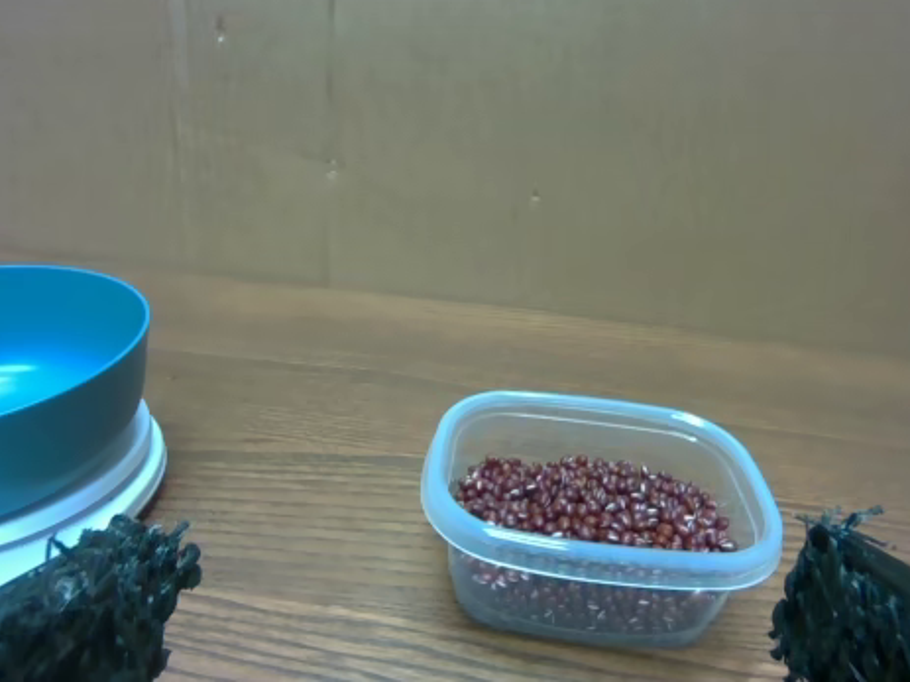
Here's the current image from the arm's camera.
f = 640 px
Input: With x growing to the right, is centre_x minus the bowl at column 606, row 594's x less than zero?
Output: yes
Input: Which way should a virtual pan shift the view, right or left, so that the bowl at column 606, row 594 drifts toward the edge?
Output: left
